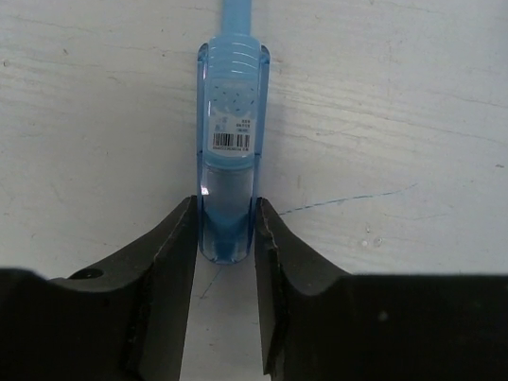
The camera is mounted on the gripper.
The fingertips would draw even with the blue marker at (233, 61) after a forward move of 3.1 centimeters.
The sideways correction needed to align the end effector with the blue marker is 0.3 centimeters right.
